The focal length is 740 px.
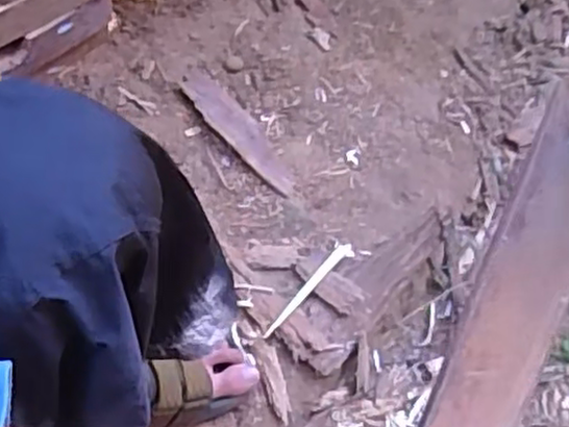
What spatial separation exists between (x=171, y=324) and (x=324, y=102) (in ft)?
1.772

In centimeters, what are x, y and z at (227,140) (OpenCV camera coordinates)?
(-7.1, -8.7, 90.4)

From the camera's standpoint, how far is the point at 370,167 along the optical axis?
951 mm

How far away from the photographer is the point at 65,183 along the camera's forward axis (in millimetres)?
272

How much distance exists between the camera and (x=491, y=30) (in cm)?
118.1

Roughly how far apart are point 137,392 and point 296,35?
0.767 m

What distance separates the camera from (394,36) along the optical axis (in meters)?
1.102

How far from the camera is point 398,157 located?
96.8cm

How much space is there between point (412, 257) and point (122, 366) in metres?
0.590

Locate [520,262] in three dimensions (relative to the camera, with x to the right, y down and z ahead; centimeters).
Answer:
(8.4, 1.9, 28.6)

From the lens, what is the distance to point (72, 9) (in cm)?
57.4

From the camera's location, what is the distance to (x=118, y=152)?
29.6cm

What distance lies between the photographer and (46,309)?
10.32 inches

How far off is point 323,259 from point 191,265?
37.8 centimetres

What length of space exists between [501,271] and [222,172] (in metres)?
0.632

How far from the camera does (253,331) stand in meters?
0.777

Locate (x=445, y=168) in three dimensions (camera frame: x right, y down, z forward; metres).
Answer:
(0.197, -0.054, 0.981)
